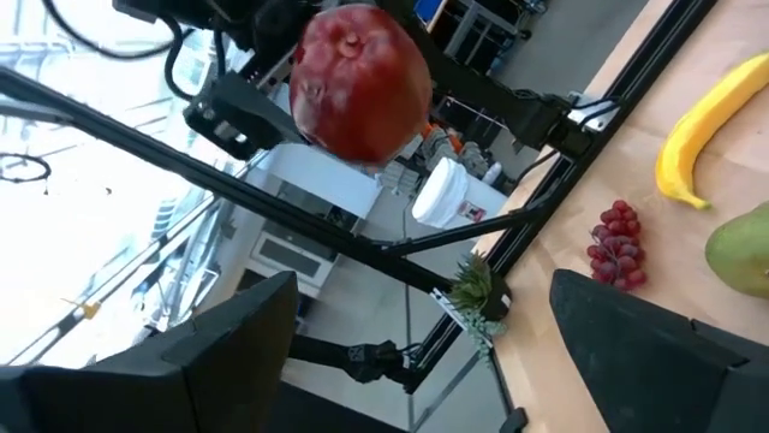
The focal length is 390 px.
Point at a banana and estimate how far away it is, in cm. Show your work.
Position in the image: (746, 79)
Edge pixels: (675, 199), (738, 66)
Apparent size = sqrt((738 - 675)^2 + (199 - 66)^2) = 147 px
Physical size ≈ 16.6 cm
Depth = focal length * physical size / apparent size = 390 * 16.6 / 147 = 44.0 cm
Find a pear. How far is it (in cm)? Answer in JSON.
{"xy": [738, 241], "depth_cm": 31.5}
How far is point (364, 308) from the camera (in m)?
4.879
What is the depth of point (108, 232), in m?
3.469
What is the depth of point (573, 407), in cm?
47.3
